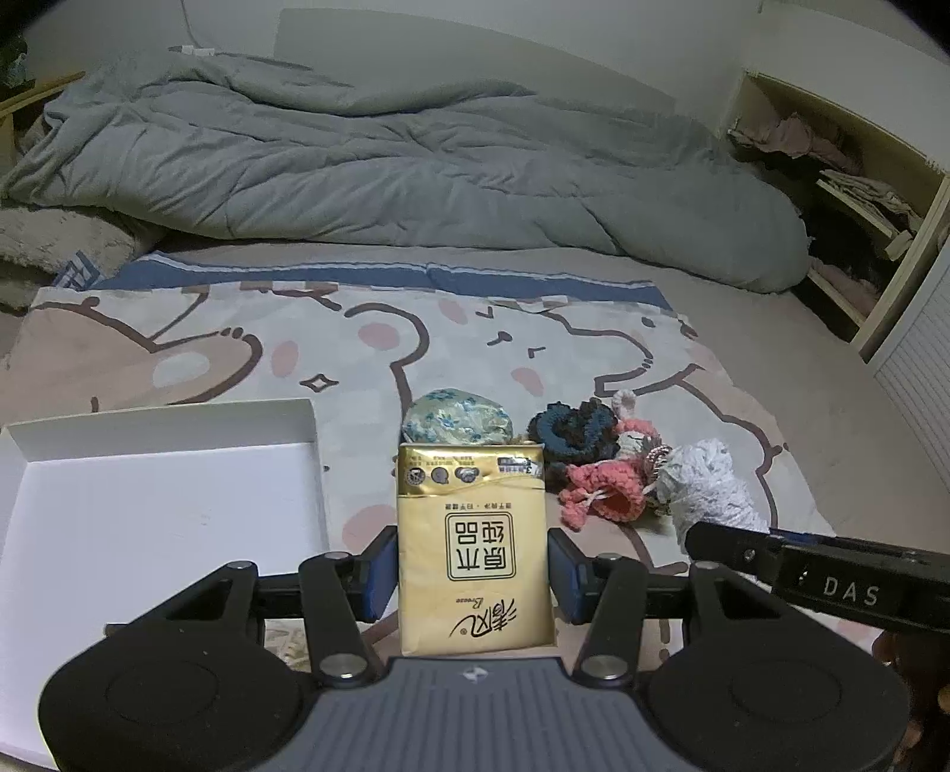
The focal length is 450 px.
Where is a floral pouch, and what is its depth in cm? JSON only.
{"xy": [458, 419], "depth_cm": 37.7}
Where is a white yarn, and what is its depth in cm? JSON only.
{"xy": [707, 487], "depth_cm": 19.5}
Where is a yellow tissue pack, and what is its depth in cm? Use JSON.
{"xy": [472, 535], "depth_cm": 13.7}
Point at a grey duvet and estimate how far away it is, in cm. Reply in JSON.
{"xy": [386, 161], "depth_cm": 62.8}
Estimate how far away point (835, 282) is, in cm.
89.4
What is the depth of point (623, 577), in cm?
9.0
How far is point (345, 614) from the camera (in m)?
0.075
